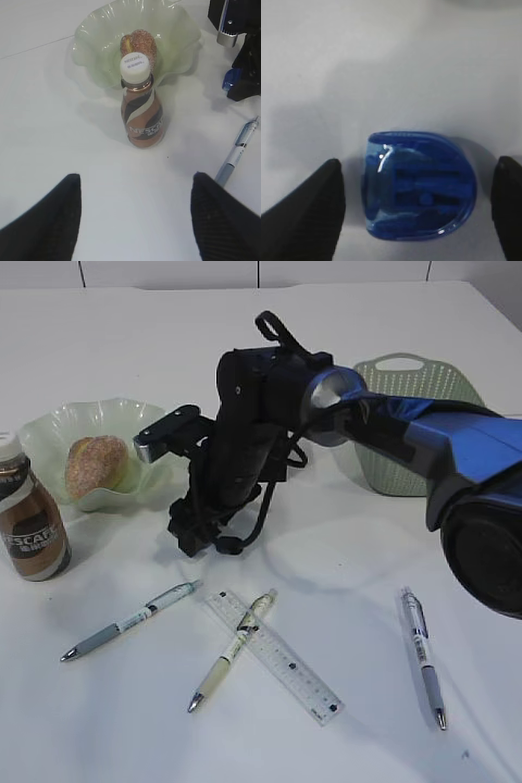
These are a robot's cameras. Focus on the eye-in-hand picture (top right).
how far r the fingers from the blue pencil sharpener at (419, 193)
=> 0.012 m
